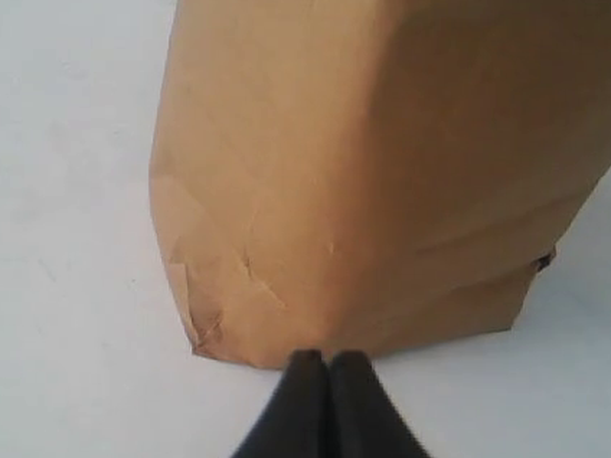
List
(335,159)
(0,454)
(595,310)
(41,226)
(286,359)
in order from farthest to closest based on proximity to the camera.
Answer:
(595,310)
(41,226)
(286,359)
(0,454)
(335,159)

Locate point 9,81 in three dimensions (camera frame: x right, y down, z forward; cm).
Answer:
(-21.1, -10.6, 51.3)

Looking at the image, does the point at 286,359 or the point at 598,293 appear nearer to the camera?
the point at 286,359

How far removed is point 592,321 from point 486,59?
31.1 cm

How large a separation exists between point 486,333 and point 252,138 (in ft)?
0.758

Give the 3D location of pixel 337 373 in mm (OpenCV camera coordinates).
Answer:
(5, 22, 106)

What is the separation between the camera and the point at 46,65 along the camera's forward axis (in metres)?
0.534

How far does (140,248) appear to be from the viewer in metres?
0.440

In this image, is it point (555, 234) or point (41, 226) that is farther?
point (41, 226)

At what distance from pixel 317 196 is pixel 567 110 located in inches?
4.18

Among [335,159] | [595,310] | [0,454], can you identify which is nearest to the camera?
[335,159]

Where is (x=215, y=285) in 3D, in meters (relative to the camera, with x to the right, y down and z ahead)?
(-0.047, 0.030, 0.371)

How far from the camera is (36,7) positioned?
57.8 cm

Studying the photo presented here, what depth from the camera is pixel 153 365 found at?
0.388 meters

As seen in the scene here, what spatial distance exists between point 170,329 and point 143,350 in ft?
0.068

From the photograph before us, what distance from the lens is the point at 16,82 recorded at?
51.4cm

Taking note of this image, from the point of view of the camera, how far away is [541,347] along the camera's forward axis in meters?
0.465

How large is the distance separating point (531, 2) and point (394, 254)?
0.123 m

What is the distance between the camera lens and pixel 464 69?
0.246 meters

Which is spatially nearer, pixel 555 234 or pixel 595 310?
pixel 555 234

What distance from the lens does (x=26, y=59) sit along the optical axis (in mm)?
533

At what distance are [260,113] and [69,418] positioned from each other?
0.598 feet

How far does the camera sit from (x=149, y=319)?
1.334ft
